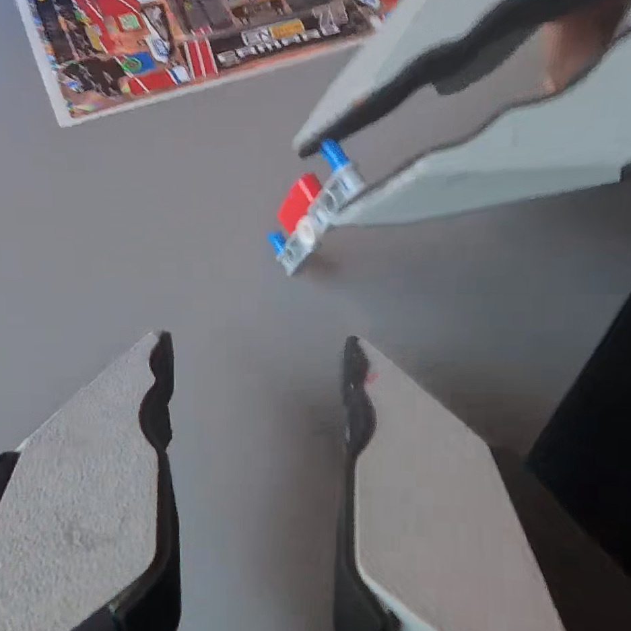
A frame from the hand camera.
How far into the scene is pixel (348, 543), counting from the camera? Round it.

The depth is 7cm.

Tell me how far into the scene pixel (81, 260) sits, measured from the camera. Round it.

Roughly 19cm.

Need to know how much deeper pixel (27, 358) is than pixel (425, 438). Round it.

Pixel (27, 358) sits 7cm further back.

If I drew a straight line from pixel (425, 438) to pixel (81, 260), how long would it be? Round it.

It comes to 15cm.

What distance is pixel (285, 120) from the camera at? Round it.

23cm, roughly.

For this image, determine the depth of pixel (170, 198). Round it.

About 21cm from the camera.

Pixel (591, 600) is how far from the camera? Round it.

Depth: 7cm.

